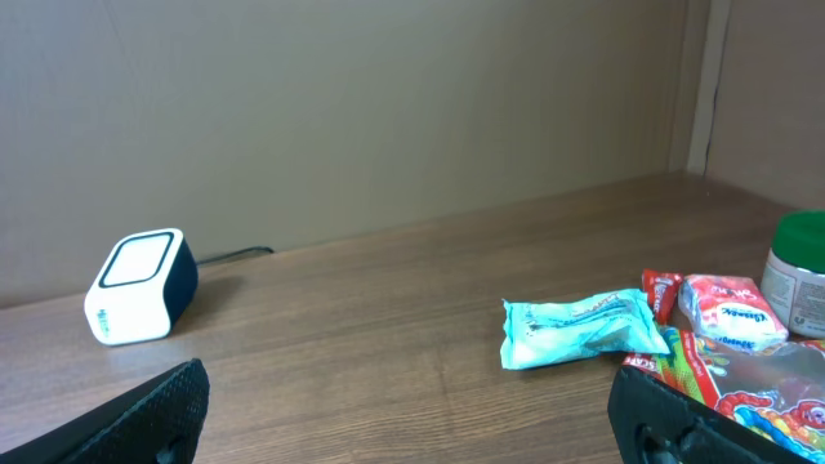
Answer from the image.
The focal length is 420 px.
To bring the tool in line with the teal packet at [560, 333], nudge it right.
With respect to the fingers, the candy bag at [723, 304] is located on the right.
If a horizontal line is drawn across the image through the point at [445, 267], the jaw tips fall below it.
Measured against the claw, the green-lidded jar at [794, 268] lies right.
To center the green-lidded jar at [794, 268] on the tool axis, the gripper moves 11.7 in to the right and 3.5 in down.
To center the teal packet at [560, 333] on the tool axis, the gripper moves 4.7 in to the right and 5.5 in down.
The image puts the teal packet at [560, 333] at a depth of 13.0 in.
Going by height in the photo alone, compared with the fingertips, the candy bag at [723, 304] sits higher.
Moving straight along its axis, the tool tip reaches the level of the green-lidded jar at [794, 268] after 8.2 in.
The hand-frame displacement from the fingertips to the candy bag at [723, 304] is 9.9 in to the right, 4.8 in down and 8.2 in forward.
